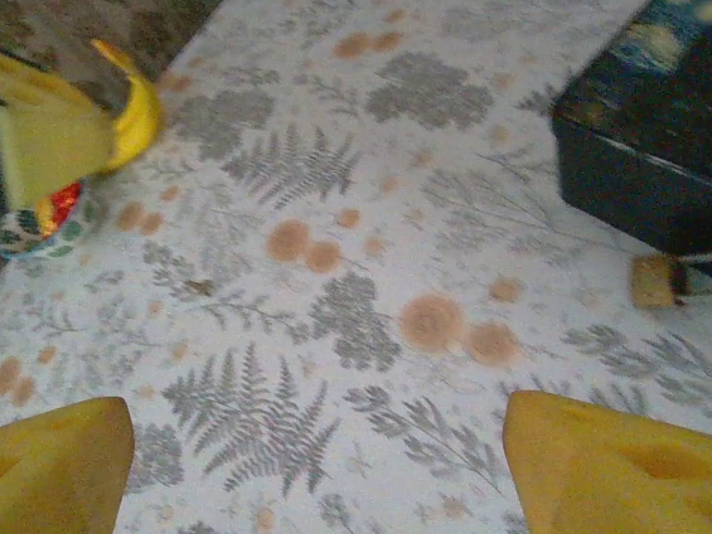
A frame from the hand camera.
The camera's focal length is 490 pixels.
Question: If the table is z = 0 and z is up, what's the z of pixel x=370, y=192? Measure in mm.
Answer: around 0 mm

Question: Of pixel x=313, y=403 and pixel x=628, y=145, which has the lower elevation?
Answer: pixel x=313, y=403

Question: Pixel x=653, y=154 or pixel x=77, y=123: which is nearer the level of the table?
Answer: pixel x=653, y=154

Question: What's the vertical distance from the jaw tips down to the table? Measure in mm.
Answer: around 231 mm

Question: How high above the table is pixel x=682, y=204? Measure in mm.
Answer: around 59 mm

